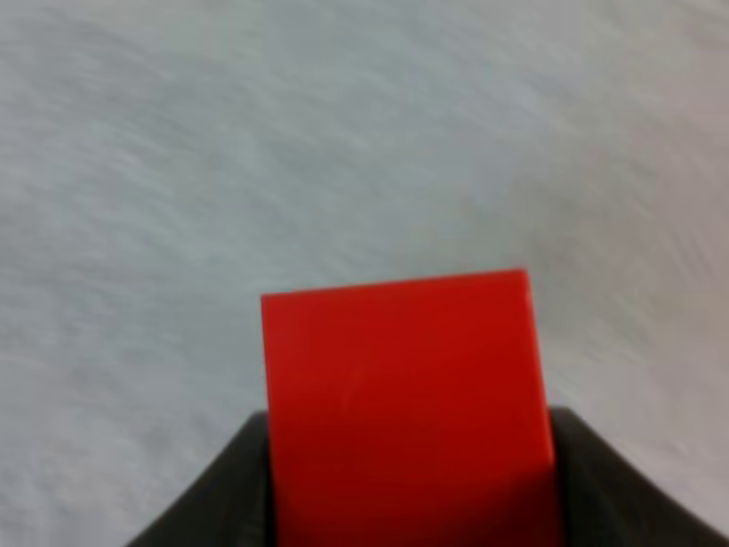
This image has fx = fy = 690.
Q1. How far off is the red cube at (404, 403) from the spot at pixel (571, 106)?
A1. Best guess: 274 millimeters.

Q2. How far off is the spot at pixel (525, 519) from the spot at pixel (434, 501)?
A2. Best guess: 14 millimeters.

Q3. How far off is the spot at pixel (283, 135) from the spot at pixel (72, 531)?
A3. Best guess: 216 millimeters.

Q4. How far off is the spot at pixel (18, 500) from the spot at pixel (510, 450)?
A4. Best guess: 307 millimeters.

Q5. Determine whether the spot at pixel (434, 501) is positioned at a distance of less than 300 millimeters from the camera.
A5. Yes

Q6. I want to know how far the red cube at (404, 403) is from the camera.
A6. Looks like 108 millimeters.

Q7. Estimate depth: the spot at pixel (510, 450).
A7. About 106 millimeters from the camera.

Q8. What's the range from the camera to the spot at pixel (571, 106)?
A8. It's 343 millimeters away.

